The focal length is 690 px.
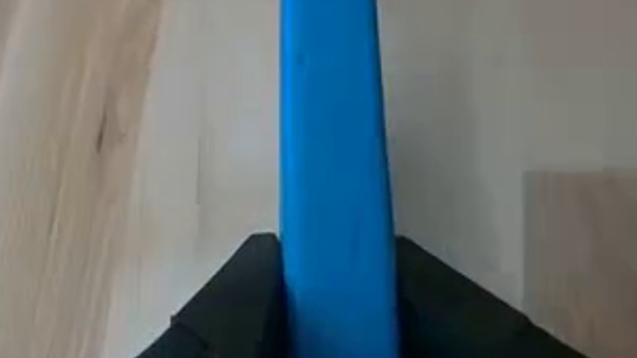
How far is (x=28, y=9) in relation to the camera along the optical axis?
0.589 ft

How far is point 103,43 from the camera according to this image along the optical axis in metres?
0.172

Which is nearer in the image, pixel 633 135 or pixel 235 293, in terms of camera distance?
pixel 235 293

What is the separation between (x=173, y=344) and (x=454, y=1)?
113mm

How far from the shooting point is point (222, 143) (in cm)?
15.7

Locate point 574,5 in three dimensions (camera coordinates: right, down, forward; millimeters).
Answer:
(55, -38, 151)

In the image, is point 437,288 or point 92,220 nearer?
point 437,288

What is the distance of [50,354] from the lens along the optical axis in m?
0.150

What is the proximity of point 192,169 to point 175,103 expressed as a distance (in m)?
0.018

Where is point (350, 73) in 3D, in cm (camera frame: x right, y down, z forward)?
(0.4, -1.5, 9.8)

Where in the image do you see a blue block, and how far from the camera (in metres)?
(335, 145), 0.094 metres

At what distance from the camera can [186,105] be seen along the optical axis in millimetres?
162

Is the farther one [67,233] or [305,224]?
[67,233]

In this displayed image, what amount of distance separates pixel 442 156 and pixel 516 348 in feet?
0.256

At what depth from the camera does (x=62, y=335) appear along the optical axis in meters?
0.151

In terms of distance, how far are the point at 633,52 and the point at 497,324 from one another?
0.092 metres

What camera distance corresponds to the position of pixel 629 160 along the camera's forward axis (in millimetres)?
139

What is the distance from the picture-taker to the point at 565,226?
138 mm
